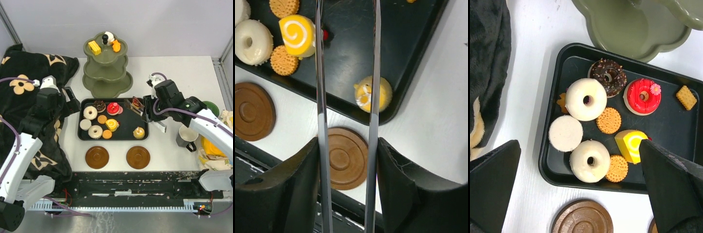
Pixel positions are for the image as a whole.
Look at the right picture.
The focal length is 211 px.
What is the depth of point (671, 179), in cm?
9.9
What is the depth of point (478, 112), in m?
0.258
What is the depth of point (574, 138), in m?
0.338
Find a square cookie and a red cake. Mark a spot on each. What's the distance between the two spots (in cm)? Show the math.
Square cookie: pixel (686, 98), depth ≈ 43.9 cm
Red cake: pixel (644, 96), depth ≈ 40.2 cm
Difference across the image ≈ 10.0 cm
Depth difference = 43.9 − 40.2 = 3.7 cm
Straight-line distance = √(difference across the image² + depth difference²) = √(10.0² + 3.7²) = 10.7 cm
